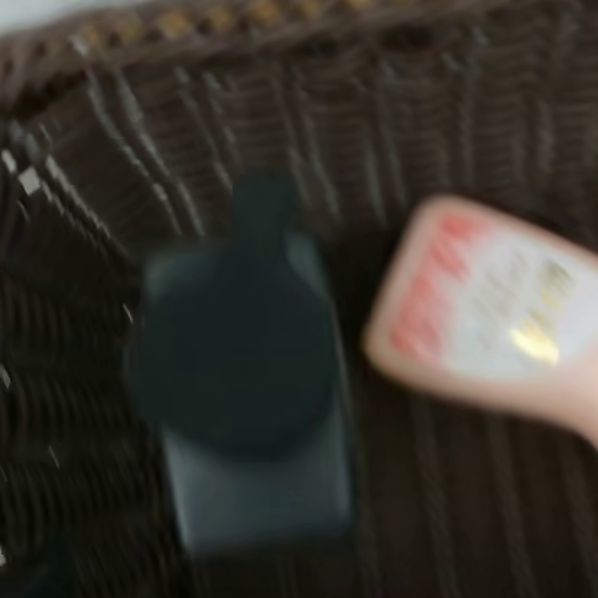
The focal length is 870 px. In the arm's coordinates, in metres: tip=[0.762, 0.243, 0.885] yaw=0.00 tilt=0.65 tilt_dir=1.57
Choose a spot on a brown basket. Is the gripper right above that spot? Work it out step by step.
Brown basket: pixel (83, 145)
Going straight down, the gripper lands at: (342, 568)
Gap right in the image ≈ -0.060 m
Gap up in the image ≈ 0.095 m
Image right, in the arm's axes = (cos(yaw), sin(yaw)) = (cos(0.00), sin(0.00)) = (1.000, 0.000)
Image up, in the arm's axes = (-sin(yaw), cos(yaw)) = (0.000, 1.000)
Move = gap right × image right + gap up × image up = -0.060 × (1.000, 0.000) + 0.095 × (0.000, 1.000) = (-0.060, 0.095) m
Target = tip + move = (0.762, 0.243) + (-0.060, 0.095) = (0.702, 0.338) m
Length of the move = √((-0.060)² + 0.095²) = 0.112 m
Lined up (within 0.02 m)? 0.112 ≥ 0.02, so no
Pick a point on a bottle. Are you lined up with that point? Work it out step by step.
Bottle: pixel (500, 317)
Going straight down, the gripper lands at: (342, 568)
Gap right in the image ≈ 0.037 m
Gap up in the image ≈ 0.058 m
Image right, in the arm's axes = (cos(yaw), sin(yaw)) = (cos(0.00), sin(0.00)) = (1.000, 0.000)
Image up, in the arm's axes = (-sin(yaw), cos(yaw)) = (0.000, 1.000)
Move = gap right × image right + gap up × image up = 0.037 × (1.000, 0.000) + 0.058 × (0.000, 1.000) = (0.037, 0.058) m
Target = tip + move = (0.762, 0.243) + (0.037, 0.058) = (0.799, 0.301) m
Length of the move = √(0.037² + 0.058²) = 0.069 m
Lined up (within 0.02 m)? 0.069 ≥ 0.02, so no
